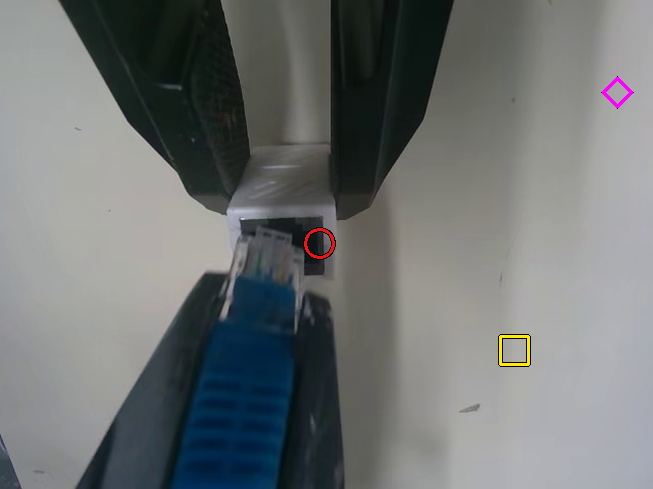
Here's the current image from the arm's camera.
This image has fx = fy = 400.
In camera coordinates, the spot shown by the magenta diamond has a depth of nine centimetres.
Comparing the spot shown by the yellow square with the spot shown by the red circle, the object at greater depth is the spot shown by the yellow square.
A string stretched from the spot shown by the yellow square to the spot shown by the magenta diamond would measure eight centimetres.
